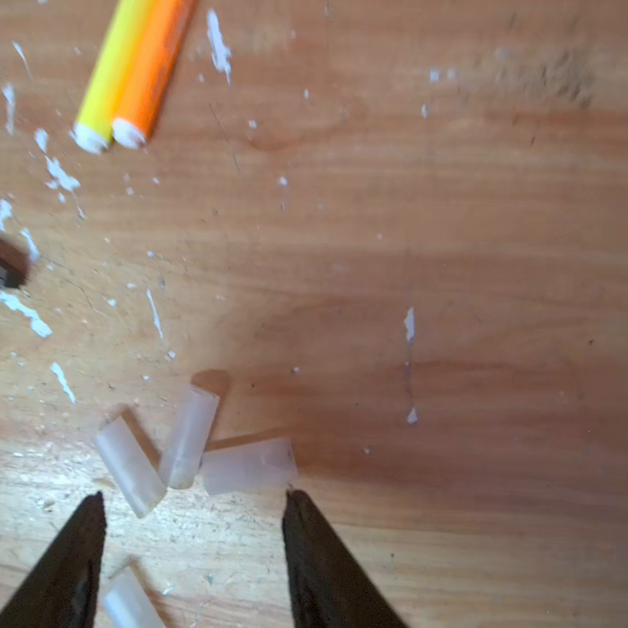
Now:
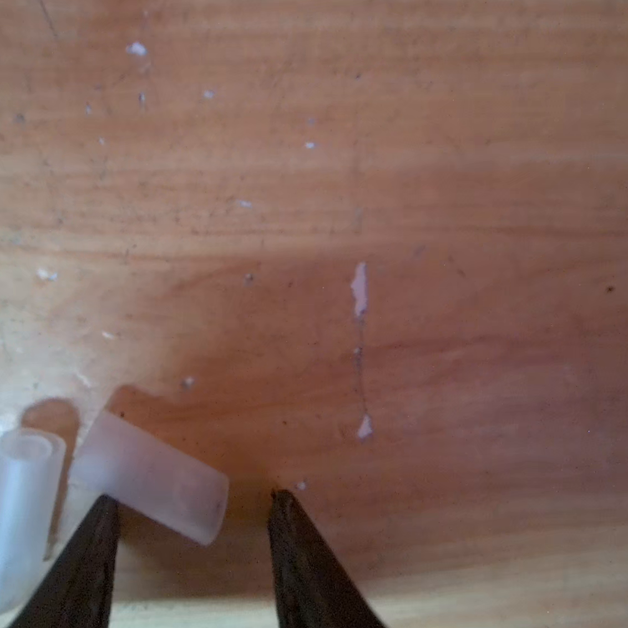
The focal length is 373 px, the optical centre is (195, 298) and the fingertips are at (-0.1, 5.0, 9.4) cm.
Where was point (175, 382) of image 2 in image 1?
[287, 369]
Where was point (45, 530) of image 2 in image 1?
[203, 447]
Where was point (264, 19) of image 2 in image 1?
[355, 168]
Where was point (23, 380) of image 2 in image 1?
[196, 356]
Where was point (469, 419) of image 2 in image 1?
[487, 420]
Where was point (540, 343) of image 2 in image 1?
[539, 373]
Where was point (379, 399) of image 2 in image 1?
[422, 398]
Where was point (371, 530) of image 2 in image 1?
[416, 492]
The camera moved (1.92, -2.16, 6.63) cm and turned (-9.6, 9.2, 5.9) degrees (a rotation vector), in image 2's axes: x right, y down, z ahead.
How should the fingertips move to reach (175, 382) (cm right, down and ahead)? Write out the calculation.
Match in image 1: (287, 369)
Lens distortion: small
With the camera's turn undone = (287, 369) rotated by (9.6, -9.2, -5.9) degrees = (228, 298)
Shift in y = 298 - 382 = -84 px
Pixels from centre = 298 - 298 = 0 px
Depth = (focal length * move down - pixels from centre * move ahead) / shift = (373 * (-2.16) - 0 * 6.63) / (-84) = (-805.68 - 0) / (-84) = -805.68 / (-84) = 9.6 cm
Right of the camera ≈ -0.5 cm
Down from the camera ≈ 2.0 cm
Offset = (right, down, depth) - fingertips = (-0.5, 2.0, 9.6) - (-0.1, 5.0, 9.4) = (-0.4, -3.0, 0.2) cm
Would closing now pinch that exact spot? no
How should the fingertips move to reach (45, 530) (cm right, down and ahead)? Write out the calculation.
Match in image 1: (203, 447)
Lens distortion: small
With the camera's turn undone = (203, 447) rotated by (9.6, -9.2, -5.9) degrees = (155, 381)
Shift in y = 381 - 530 = -149 px
Pixels from centre = 381 - 298 = 83 px
Depth = (focal length * move down - pixels from centre * move ahead) / shift = (373 * (-2.16) - 83 * 6.63) / (-149) = (-805.68 - 550.29) / (-149) = -1355.97 / (-149) = 9.1 cm
Right of the camera ≈ -3.7 cm
Down from the camera ≈ 5.3 cm
Offset = (right, down, depth) - fingertips = (-3.7, 5.3, 9.1) - (-0.1, 5.0, 9.4) = (-3.6, 0.3, -0.3) cm
Would closing now pinch that exact spot? maybe
